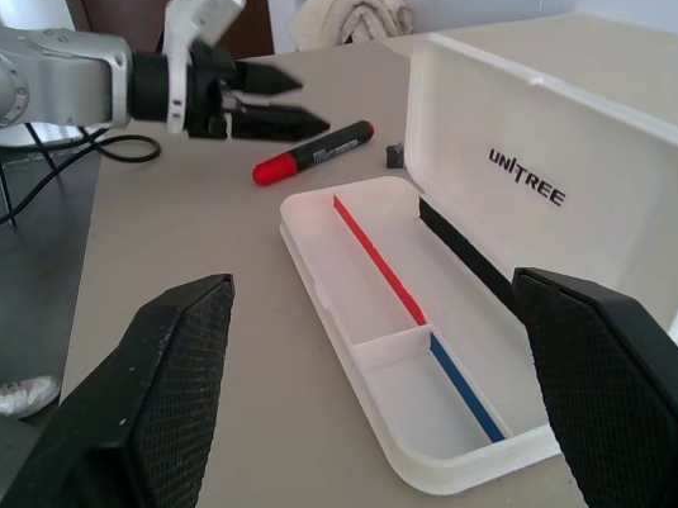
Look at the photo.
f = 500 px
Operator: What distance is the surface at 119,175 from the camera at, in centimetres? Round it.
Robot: 43 cm.
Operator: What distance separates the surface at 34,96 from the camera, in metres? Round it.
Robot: 0.32 m.
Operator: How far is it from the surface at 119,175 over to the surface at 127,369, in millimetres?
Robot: 406 mm.
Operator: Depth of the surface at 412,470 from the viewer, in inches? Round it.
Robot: 7 in.
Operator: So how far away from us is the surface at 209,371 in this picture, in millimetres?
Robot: 82 mm.
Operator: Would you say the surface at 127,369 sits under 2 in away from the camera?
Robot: No.
